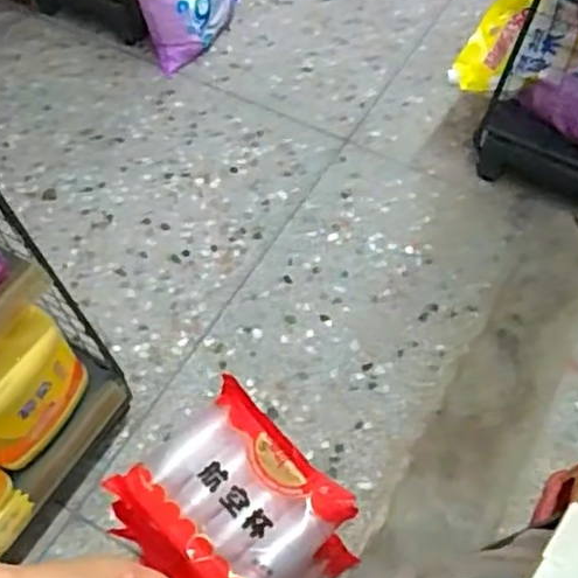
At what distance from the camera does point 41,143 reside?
1888mm

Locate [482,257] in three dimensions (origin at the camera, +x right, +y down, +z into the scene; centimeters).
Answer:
(42.9, -6.9, 163.9)

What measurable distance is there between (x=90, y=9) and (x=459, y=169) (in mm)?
1113

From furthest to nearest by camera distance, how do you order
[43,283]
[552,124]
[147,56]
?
1. [147,56]
2. [552,124]
3. [43,283]

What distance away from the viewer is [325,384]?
148.8 cm

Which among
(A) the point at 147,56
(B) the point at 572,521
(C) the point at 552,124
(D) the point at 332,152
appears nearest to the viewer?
(B) the point at 572,521

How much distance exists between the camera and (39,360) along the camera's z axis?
45.78 inches

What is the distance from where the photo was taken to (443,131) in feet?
6.095

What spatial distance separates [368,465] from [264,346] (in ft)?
1.073

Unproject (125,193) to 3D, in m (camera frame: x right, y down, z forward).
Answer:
(-0.396, -0.231, 1.780)

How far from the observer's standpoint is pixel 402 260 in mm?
1657

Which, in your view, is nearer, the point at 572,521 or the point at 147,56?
the point at 572,521

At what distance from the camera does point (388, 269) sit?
5.380 feet

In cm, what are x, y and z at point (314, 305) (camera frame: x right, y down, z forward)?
(5.5, 3.6, 159.2)

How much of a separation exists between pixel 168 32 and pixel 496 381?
1243 millimetres

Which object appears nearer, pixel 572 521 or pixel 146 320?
pixel 572 521

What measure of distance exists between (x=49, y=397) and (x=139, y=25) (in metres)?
1.204

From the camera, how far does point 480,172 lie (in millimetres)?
1772

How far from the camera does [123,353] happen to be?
5.055 feet

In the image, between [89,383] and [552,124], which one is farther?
[552,124]

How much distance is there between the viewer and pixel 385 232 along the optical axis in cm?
169.4

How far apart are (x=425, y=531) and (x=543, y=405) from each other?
34.7 cm

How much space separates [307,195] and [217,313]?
1.223 ft
